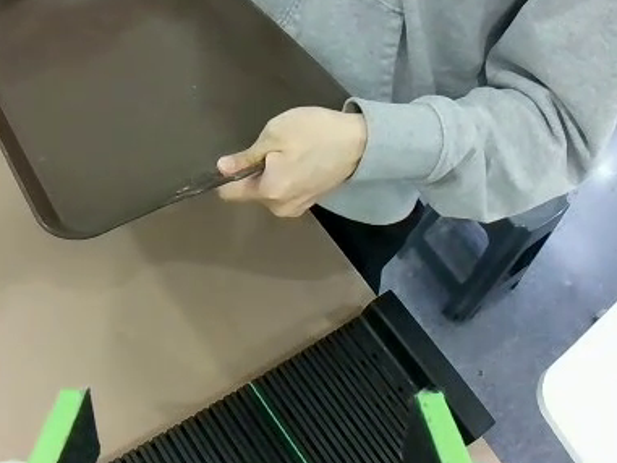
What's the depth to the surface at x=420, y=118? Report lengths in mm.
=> 477 mm.
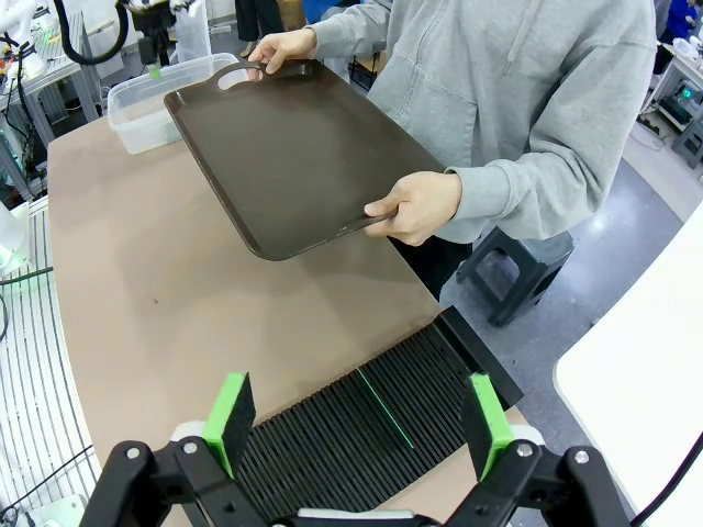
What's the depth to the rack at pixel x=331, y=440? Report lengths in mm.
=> 499 mm.
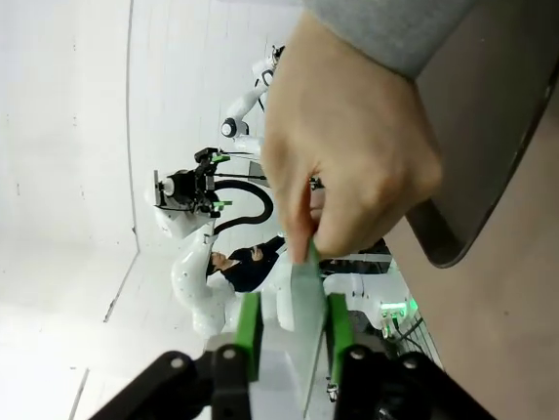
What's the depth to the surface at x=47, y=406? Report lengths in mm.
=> 1924 mm.
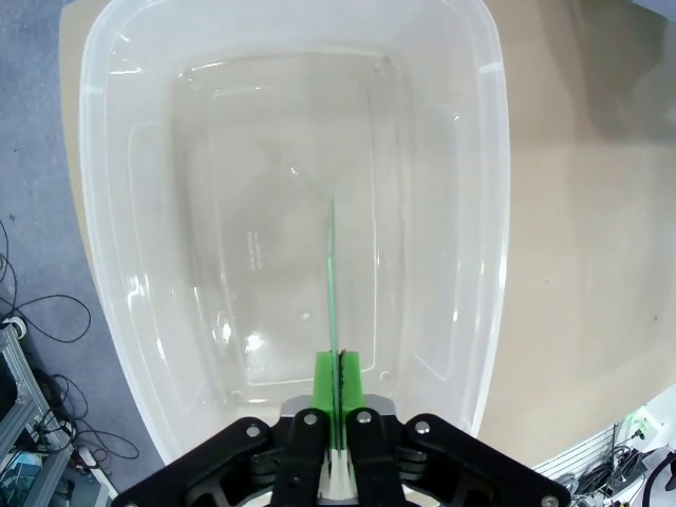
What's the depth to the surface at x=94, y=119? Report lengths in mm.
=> 141 mm.
